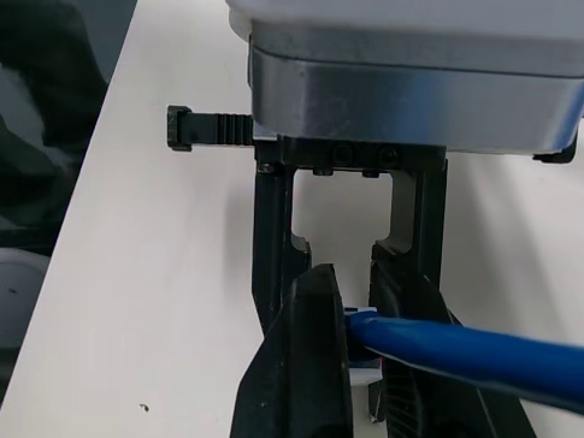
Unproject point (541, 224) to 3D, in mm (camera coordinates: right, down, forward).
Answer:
(85, 2, 158)

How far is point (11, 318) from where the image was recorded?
0.920 feet

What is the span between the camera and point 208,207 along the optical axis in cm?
17.3

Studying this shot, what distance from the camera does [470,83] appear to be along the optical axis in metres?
0.066

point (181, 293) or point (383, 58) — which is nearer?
point (383, 58)

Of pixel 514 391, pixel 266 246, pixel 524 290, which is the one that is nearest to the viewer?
pixel 514 391

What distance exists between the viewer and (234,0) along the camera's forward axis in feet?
0.194

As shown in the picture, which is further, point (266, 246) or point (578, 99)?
point (266, 246)

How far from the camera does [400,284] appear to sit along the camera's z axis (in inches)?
3.30

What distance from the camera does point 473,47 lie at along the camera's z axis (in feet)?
0.201

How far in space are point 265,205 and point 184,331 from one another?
0.060m

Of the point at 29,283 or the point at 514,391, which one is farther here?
the point at 29,283

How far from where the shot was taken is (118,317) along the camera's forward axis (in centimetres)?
15.5

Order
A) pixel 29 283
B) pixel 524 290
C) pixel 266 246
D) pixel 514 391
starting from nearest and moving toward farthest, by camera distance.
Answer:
pixel 514 391 → pixel 266 246 → pixel 524 290 → pixel 29 283

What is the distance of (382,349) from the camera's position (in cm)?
7.0

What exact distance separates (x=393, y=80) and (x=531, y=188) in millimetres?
122

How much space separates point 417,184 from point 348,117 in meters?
0.049

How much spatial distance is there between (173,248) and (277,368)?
0.108 meters

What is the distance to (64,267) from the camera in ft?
0.546

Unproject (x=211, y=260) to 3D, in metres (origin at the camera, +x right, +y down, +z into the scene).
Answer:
(-0.027, 0.014, 0.162)

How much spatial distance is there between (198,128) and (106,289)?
0.232 ft

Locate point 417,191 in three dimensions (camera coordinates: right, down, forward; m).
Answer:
(0.030, -0.007, 0.114)

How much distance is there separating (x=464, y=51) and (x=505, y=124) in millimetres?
14
